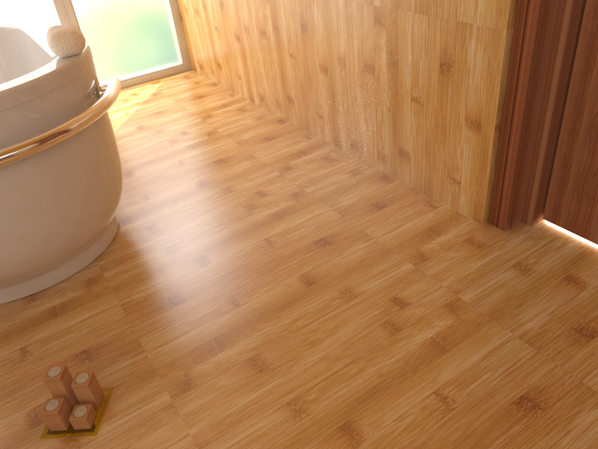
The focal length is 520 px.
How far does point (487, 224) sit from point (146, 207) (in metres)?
1.33

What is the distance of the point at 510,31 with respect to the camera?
4.75 feet

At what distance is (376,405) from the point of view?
1246mm

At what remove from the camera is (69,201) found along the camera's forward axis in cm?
156

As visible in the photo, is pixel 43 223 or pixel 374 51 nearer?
pixel 43 223

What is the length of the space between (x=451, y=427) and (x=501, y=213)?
0.82 metres

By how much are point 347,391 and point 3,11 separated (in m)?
2.96

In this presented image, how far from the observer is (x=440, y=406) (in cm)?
123

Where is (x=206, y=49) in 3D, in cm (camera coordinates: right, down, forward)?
(-59, -112, 331)

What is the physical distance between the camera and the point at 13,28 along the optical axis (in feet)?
8.30

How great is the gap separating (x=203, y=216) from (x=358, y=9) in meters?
0.98

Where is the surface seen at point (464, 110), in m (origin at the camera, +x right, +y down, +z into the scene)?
(0.54, -0.37, 1.68)

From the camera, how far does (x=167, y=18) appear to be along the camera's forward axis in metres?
3.48

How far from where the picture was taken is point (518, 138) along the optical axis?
1570 mm

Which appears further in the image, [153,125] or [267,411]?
[153,125]

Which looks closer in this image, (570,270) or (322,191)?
(570,270)

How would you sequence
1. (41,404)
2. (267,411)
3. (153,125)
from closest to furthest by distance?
(267,411) < (41,404) < (153,125)

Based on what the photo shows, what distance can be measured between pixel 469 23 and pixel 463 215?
0.66m

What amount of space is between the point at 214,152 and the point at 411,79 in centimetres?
106

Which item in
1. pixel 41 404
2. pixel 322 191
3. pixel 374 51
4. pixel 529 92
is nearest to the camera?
pixel 41 404

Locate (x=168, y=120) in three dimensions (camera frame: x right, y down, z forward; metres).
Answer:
(-0.73, -0.58, 2.91)

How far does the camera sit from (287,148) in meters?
2.46

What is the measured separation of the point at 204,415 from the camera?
1.27 m
